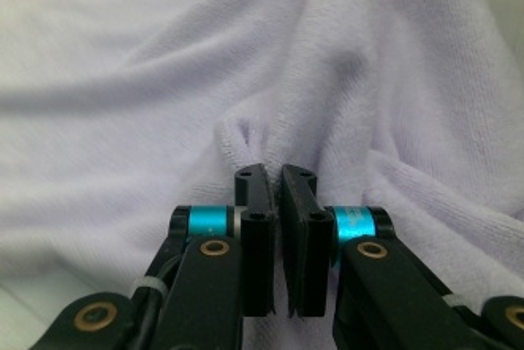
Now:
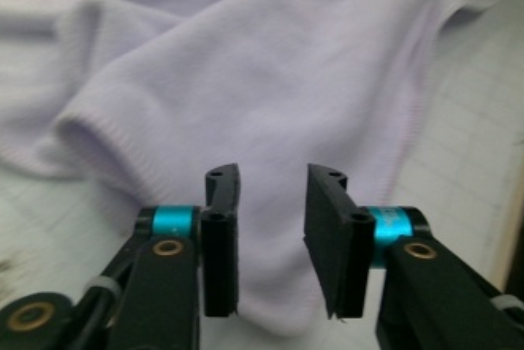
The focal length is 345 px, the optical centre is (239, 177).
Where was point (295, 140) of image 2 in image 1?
hidden
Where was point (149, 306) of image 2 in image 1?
on the gripper
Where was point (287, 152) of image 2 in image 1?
hidden
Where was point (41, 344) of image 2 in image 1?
on the gripper
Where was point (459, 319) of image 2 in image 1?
on the gripper
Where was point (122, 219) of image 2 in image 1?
hidden
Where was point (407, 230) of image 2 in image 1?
on the gripper
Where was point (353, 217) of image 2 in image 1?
on the gripper
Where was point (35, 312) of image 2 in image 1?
on the gripper
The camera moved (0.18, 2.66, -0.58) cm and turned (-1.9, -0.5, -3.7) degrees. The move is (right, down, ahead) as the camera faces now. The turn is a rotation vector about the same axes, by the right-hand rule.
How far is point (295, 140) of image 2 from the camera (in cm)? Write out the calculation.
Match in image 1: hidden, so can't triangulate
Estimated depth ~ 17.0 cm
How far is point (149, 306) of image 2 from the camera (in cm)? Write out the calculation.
Match in image 1: it moves with the camera, so can't triangulate
Estimated depth ~ 5.7 cm
